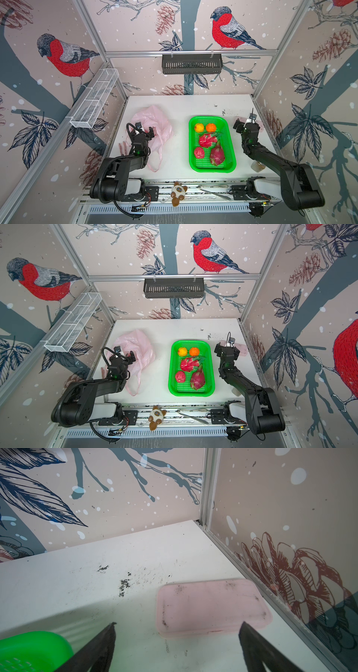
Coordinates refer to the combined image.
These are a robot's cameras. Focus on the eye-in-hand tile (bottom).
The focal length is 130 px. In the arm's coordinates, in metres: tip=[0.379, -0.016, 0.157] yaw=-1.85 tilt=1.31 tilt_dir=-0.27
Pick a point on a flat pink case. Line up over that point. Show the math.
Flat pink case: pixel (212, 603)
Where the gripper would land: (182, 670)
Error right in the picture ~ 0.061 m
Error up in the picture ~ 0.084 m
Picture right, in the arm's axes = (cos(yaw), sin(yaw)) = (cos(-1.85), sin(-1.85)) = (-0.276, -0.961)
Picture up, in the arm's axes = (-sin(yaw), cos(yaw)) = (0.961, -0.276)
Move = error right * picture right + error up * picture up = 0.061 * (-0.276, -0.961) + 0.084 * (0.961, -0.276) = (0.064, -0.082) m
Target = tip + move = (0.379, -0.016) + (0.064, -0.082) = (0.443, -0.098) m
Length of the move = sqrt(0.064**2 + (-0.082)**2) = 0.104 m
Lined up already (within 0.02 m)? 0.104 >= 0.02, so no
